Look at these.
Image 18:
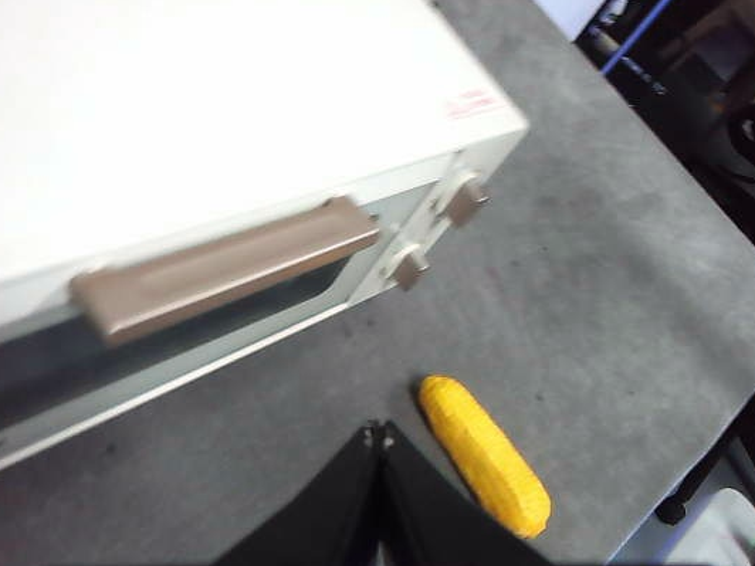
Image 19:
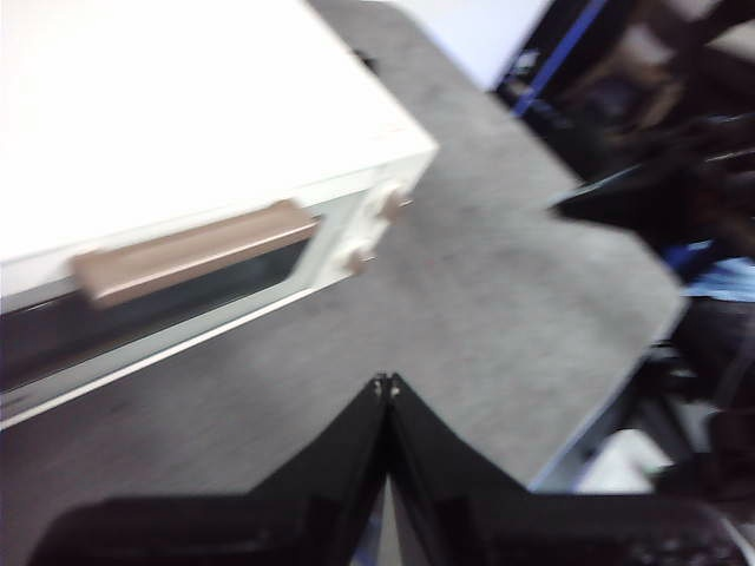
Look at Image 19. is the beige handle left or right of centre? left
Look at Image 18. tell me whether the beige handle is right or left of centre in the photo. left
